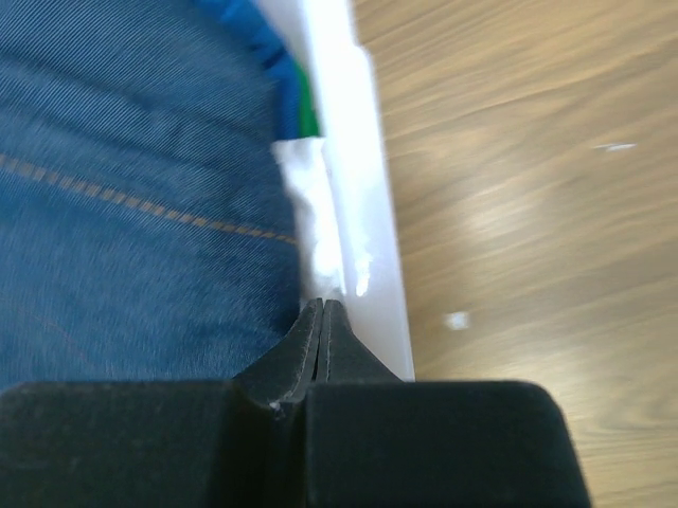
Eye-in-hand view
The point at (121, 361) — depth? 17.2 cm
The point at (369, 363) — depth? 8.9 cm
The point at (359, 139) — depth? 21.5 cm
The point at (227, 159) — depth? 17.4 cm
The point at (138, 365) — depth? 17.2 cm
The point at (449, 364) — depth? 22.6 cm
